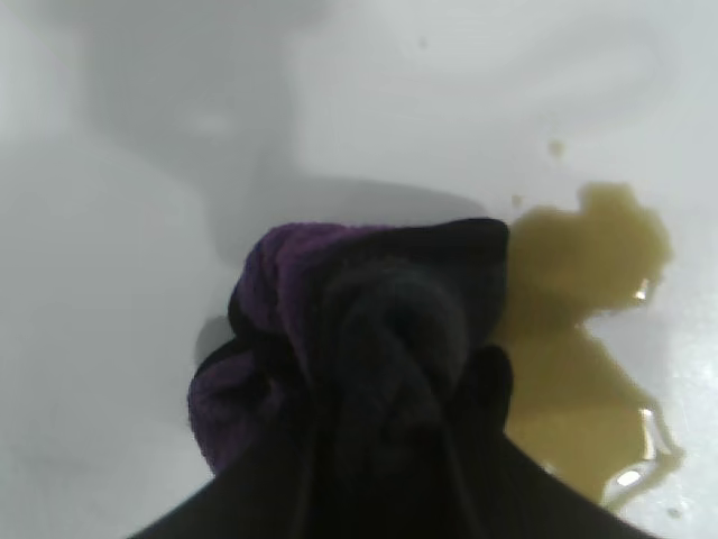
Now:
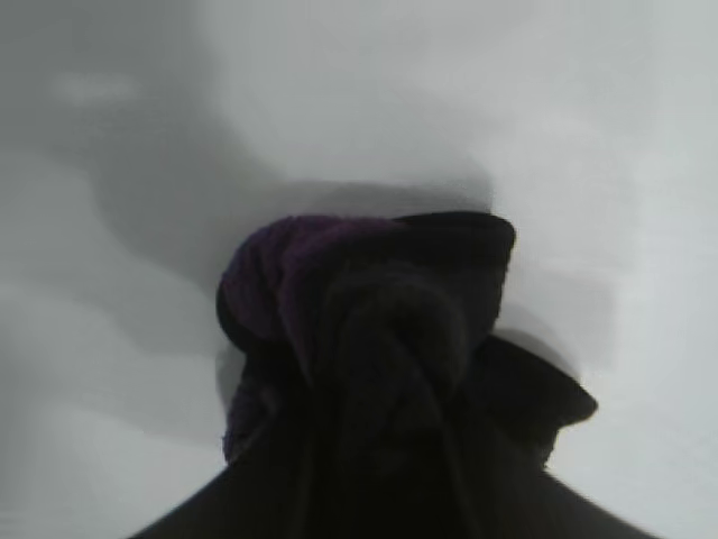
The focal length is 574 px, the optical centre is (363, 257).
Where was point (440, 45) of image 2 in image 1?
out of view
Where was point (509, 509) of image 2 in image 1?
on the gripper
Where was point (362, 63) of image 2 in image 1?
out of view
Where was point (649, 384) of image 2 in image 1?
out of view
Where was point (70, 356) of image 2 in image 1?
out of view
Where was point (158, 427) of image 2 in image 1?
out of view
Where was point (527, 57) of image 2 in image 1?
out of view
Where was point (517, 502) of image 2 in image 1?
on the gripper
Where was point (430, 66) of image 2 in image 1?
out of view
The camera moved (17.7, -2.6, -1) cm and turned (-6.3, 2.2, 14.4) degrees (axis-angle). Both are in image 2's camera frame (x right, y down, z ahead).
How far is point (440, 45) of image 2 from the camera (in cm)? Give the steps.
Same point in image 1: out of view, so can't triangulate
Depth ≈ 13.2 cm
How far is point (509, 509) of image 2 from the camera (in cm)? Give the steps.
Same point in image 1: it moves with the camera, so can't triangulate
Depth ≈ 6.8 cm
